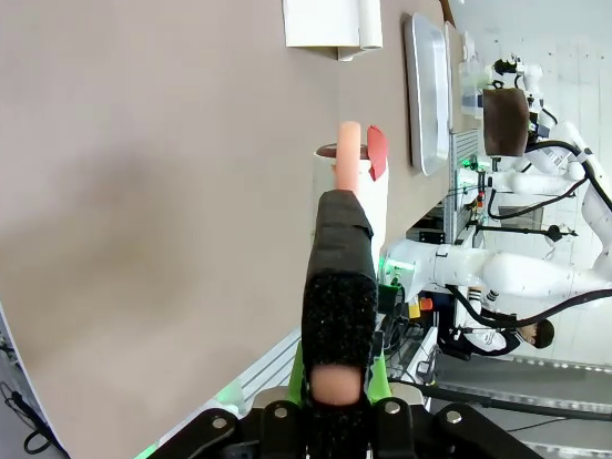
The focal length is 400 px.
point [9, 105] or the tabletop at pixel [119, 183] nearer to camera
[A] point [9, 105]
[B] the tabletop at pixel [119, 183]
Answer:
[A] point [9, 105]
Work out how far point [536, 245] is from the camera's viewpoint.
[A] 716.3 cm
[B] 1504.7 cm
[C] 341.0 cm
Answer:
[C] 341.0 cm
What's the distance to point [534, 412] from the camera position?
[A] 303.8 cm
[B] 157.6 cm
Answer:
[A] 303.8 cm
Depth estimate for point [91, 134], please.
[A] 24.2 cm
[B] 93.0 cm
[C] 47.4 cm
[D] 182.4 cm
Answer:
[A] 24.2 cm
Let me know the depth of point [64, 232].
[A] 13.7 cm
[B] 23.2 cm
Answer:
[B] 23.2 cm
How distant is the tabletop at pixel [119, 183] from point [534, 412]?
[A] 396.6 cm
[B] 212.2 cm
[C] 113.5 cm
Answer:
[A] 396.6 cm
